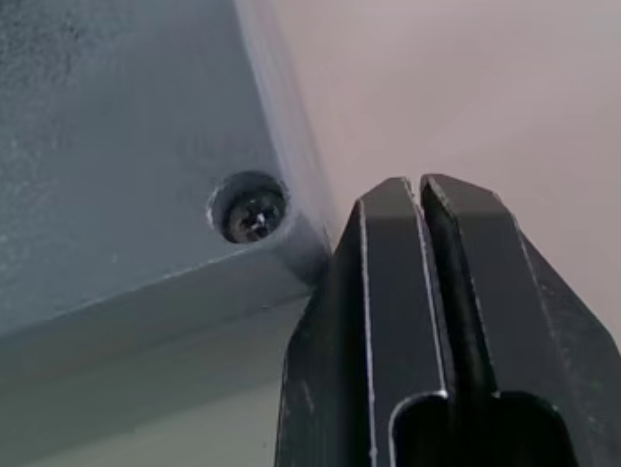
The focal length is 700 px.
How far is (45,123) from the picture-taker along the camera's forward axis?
0.285 ft

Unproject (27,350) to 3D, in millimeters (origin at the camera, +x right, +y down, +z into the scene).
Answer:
(-35, 14, 89)

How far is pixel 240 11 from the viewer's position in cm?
8.8

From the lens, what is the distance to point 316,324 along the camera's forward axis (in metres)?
0.069

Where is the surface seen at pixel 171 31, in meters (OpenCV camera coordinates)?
(-0.018, -0.026, 0.088)

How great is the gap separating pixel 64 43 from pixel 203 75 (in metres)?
0.021

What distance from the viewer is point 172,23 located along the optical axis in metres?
0.089

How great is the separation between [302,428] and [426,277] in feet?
0.060

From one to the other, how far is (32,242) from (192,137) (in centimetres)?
2.2

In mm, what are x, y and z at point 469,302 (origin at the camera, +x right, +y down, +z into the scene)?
(15, 6, 65)

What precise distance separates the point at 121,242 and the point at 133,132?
14 mm

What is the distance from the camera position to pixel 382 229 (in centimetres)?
7.4

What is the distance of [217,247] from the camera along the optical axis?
0.254 feet

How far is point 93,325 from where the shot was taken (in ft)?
0.289

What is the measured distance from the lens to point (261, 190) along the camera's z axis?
0.082 meters

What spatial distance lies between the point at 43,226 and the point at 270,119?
2.9cm

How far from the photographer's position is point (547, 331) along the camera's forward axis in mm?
63
